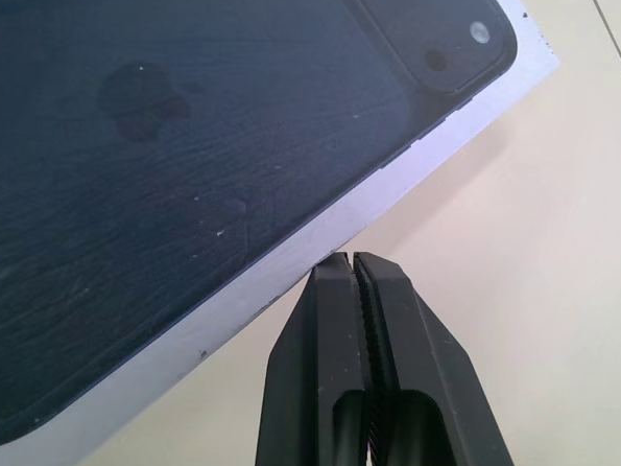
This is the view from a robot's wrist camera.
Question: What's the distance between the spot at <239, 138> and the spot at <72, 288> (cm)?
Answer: I'd say 4.5 cm.

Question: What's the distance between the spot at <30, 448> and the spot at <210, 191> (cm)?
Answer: I'd say 5.6 cm.

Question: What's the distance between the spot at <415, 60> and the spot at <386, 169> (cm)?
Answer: I'd say 3.3 cm.

